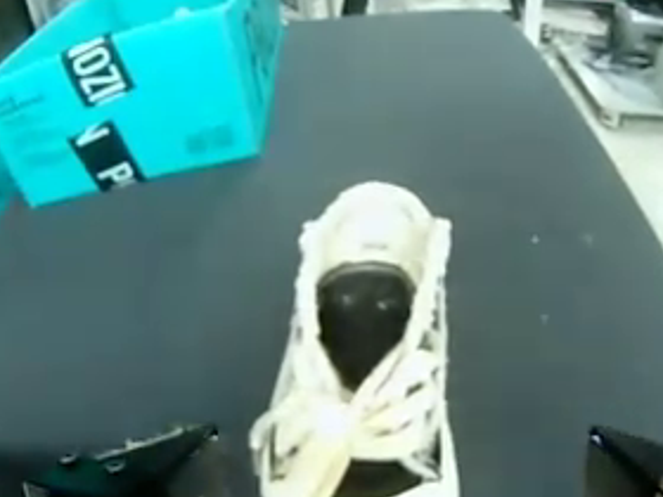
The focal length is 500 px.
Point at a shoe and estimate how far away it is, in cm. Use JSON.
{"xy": [353, 455], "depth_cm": 17.8}
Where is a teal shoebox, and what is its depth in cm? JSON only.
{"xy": [143, 84], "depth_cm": 38.7}
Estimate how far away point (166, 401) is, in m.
0.291
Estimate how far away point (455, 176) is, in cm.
43.5
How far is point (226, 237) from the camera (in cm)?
39.5
